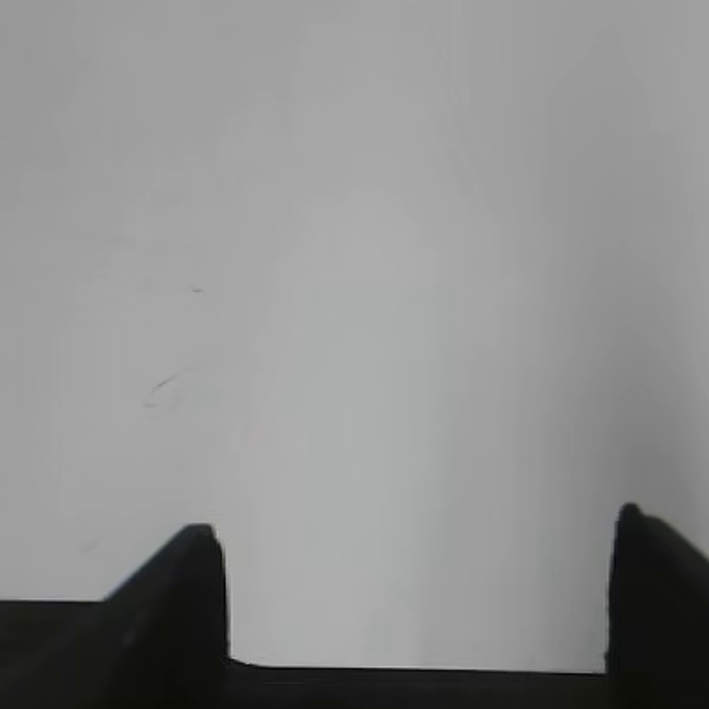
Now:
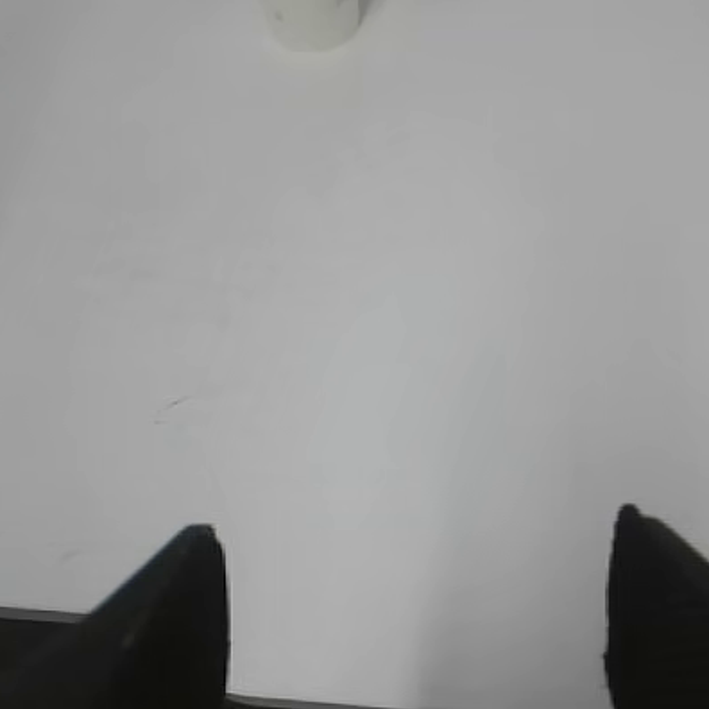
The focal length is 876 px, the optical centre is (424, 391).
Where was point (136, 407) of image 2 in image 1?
[128, 395]
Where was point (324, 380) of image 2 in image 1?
[310, 355]
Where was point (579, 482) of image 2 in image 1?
[564, 447]
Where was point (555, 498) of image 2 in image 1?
[542, 465]
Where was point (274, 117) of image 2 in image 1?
[224, 44]
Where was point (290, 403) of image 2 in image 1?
[279, 382]
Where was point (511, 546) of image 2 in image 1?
[502, 517]
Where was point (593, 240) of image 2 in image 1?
[571, 178]
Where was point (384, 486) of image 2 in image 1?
[377, 463]
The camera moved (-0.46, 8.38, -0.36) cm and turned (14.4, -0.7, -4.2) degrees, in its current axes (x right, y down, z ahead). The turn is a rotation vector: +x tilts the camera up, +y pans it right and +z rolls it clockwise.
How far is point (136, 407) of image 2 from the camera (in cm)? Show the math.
Same point in image 1: (128, 395)
Lens distortion: small
With the camera's turn undone = (128, 395) rotated by (-14.4, 0.7, 4.2) degrees = (123, 597)
Parallax in y = 597 - 407 = 190 px
Pixels from centre = 597 - 391 = 206 px
Depth = (focal length × move down - pixels from centre × move ahead) / parallax = (876 × 8.38 - 206 × (-0.36)) / 190 = (7340.88 - (-74.16)) / 190 = 7415.04 / 190 = 39.0 cm
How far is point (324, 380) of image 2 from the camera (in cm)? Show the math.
Same point in image 1: (310, 355)
Lens distortion: small
With the camera's turn undone = (310, 355) rotated by (-14.4, 0.7, 4.2) degrees = (313, 569)
Parallax in y = 569 - 380 = 189 px
Pixels from centre = 569 - 391 = 178 px
Depth = (focal length × move down - pixels from centre × move ahead) / parallax = (876 × 8.38 - 178 × (-0.36)) / 189 = (7340.88 - (-64.08)) / 189 = 7404.96 / 189 = 39.2 cm
